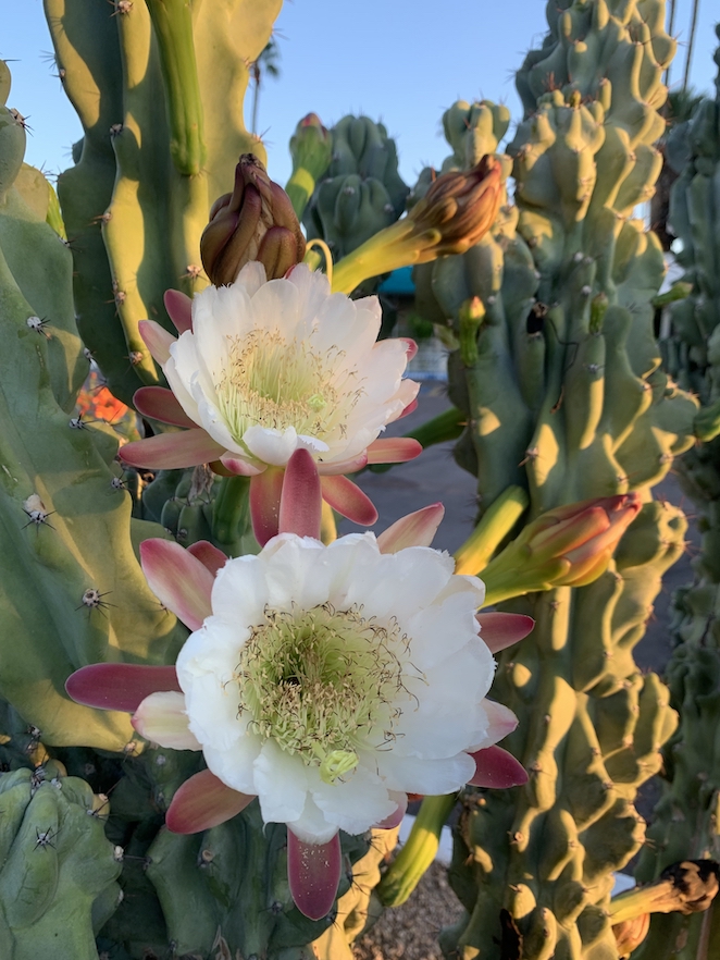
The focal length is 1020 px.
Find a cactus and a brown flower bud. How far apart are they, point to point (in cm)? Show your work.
Cactus: at (357, 186), depth ≈ 65.5 cm
Brown flower bud: at (251, 228), depth ≈ 34.5 cm
Offset in the image plane ≈ 10.9 cm
Depth offset = 65.5 - 34.5 = 31.0 cm
Total distance = sqrt(offset in the image plane^2 + depth offset^2) = sqrt(10.9^2 + 31.0^2) = 32.9 cm
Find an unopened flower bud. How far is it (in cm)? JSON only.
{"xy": [431, 225], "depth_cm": 45.7}
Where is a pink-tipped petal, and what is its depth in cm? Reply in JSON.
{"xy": [119, 685], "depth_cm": 29.2}
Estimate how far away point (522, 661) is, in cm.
57.7
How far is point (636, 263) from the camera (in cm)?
62.9
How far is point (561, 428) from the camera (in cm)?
58.5
